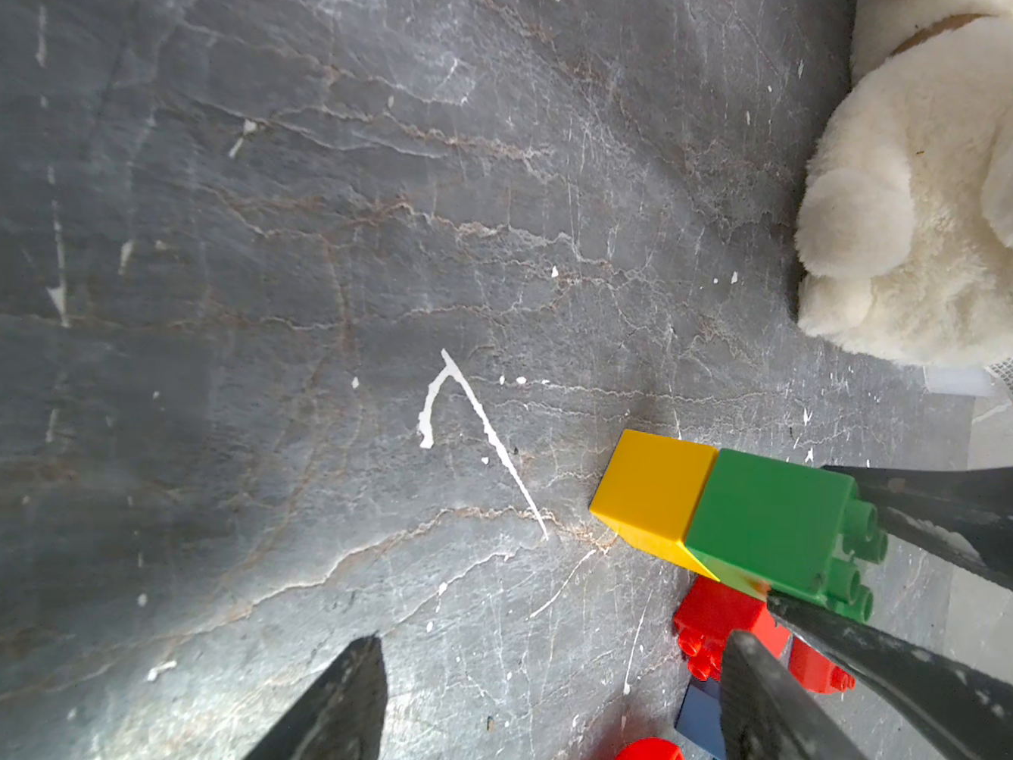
- With x increasing toward the image's left edge, which of the yellow brick at x=652, y=486 or the plush toy has the larger x? Return JSON.
- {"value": "the yellow brick"}
- If two balls were rolled at equal speed straight from the camera, one to the plush toy and one to the green brick at x=783, y=523, which object would be hit later, the green brick at x=783, y=523 or the plush toy? Return JSON.
- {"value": "the plush toy"}
- As a diptych made by cutting this image in two, which panel omits the green brick at x=783, y=523, left or right? Return JSON.
- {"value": "left"}
- To help someone find the plush toy, should I tell them to look left of the yellow brick at x=652, y=486 in the image? Return JSON.
- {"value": "no"}
- With a depth crop keeping only points farther than some threshold, which of the plush toy or the green brick at x=783, y=523 could be kept while the other is removed? Return JSON.
- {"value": "the plush toy"}
- Someone directly behind the camera, looking where it looks, wants to face the green brick at x=783, y=523. Should they turn left or right? Return JSON.
- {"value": "right"}
